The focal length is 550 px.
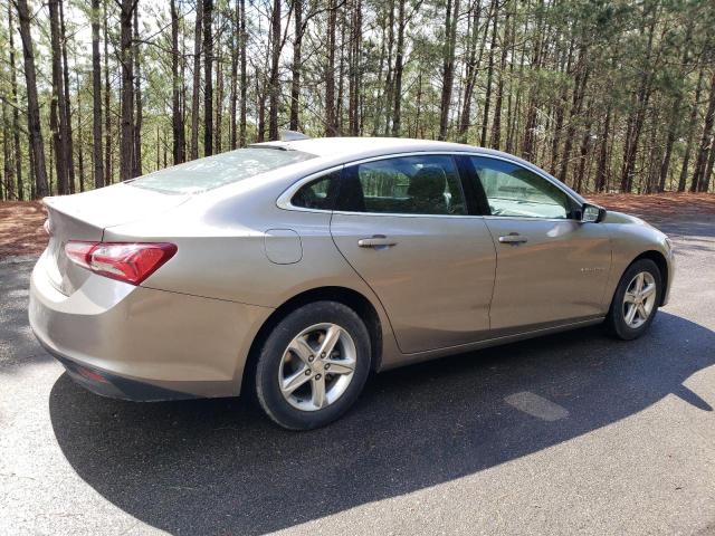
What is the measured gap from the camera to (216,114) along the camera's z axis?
30766 millimetres

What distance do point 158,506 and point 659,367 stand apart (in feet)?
12.0

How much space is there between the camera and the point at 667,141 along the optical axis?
2698 cm

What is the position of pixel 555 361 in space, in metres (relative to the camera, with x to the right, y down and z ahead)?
(1.53, 0.72, 4.23)

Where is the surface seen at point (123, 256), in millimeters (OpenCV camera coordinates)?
(-1072, -54, 2518)

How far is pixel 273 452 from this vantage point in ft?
9.26

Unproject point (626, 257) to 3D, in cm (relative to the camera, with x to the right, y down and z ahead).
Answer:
(222, -9, 454)

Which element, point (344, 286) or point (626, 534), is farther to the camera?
point (344, 286)

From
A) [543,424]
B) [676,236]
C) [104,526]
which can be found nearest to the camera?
[104,526]

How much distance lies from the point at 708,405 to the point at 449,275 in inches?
75.1

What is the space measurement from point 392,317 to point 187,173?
1572 millimetres

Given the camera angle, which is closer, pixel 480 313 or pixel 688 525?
pixel 688 525

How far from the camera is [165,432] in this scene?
2.96 meters

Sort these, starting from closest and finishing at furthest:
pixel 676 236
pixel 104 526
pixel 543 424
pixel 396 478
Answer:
pixel 104 526, pixel 396 478, pixel 543 424, pixel 676 236

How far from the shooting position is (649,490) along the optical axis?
2631 millimetres

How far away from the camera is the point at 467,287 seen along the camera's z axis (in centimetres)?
354

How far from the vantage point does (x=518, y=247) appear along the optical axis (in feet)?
12.4

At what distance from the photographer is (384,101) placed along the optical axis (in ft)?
61.0

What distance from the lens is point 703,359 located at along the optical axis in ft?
14.4

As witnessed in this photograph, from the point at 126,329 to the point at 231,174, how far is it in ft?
3.69

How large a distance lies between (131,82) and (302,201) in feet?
40.5

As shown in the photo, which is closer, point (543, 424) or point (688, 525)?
point (688, 525)

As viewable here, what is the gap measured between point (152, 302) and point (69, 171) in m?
31.1
